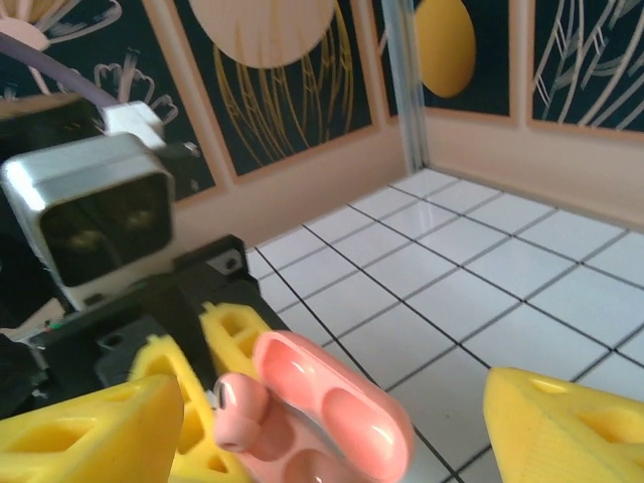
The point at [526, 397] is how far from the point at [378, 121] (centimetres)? It comes to 82.4 cm.
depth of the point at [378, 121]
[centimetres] Close to 83.9 cm.
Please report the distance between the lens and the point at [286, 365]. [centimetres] Roughly 12.7 cm from the viewpoint.
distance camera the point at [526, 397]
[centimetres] Roughly 7.3 cm from the viewpoint.
